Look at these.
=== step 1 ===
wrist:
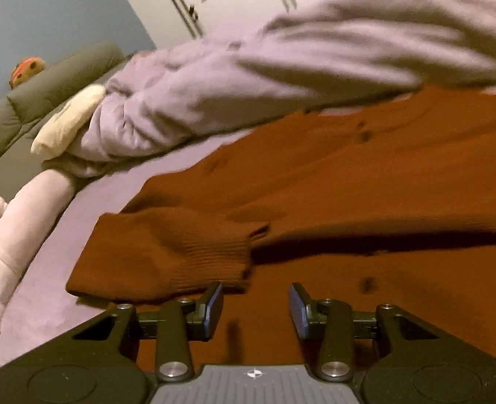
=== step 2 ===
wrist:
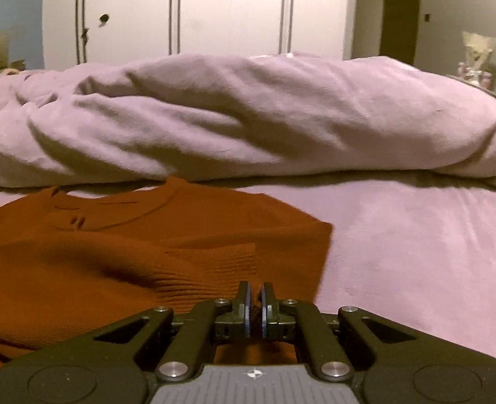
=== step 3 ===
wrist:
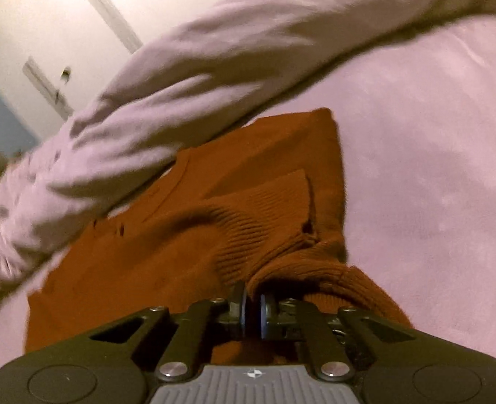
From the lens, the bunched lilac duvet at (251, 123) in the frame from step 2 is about 0.301 m away.
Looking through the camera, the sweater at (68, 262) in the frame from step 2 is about 0.163 m away.
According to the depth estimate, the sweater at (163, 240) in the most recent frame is 0.210 m from the camera.
